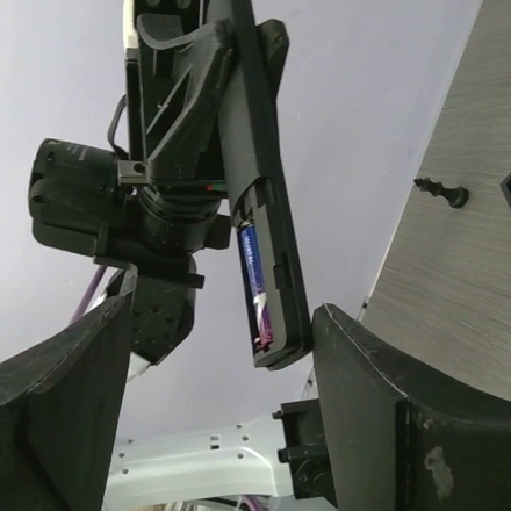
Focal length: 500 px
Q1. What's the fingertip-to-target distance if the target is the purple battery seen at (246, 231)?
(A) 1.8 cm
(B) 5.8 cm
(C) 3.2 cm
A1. C

